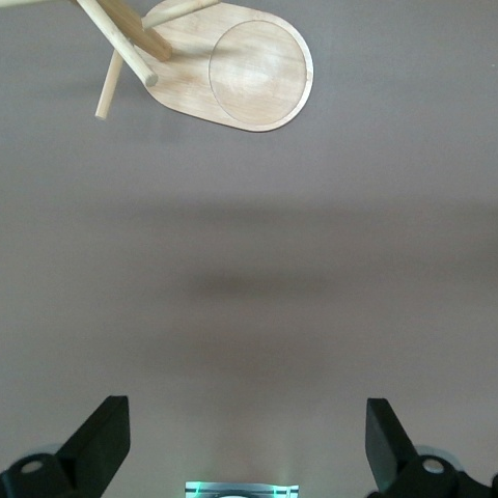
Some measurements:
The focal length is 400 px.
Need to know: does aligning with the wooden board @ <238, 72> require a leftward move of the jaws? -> yes
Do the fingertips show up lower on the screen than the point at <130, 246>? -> yes
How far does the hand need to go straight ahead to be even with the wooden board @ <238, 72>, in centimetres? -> 34.8
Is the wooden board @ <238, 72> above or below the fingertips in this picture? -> above
